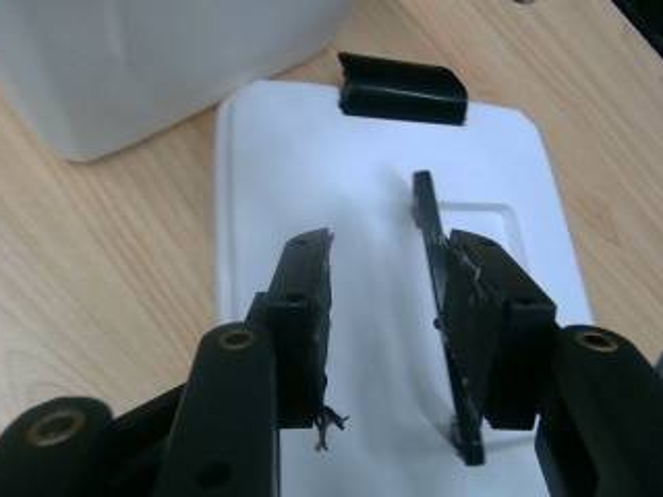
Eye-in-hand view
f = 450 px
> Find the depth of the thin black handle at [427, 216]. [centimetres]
Roughly 18 cm.
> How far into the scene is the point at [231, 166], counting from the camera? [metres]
About 0.19 m.
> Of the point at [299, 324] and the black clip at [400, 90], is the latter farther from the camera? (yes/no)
Yes
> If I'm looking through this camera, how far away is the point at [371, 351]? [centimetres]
The depth is 18 cm.
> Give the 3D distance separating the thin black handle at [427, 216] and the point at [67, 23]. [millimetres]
My estimate is 134 mm.
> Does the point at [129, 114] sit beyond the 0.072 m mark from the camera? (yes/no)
Yes
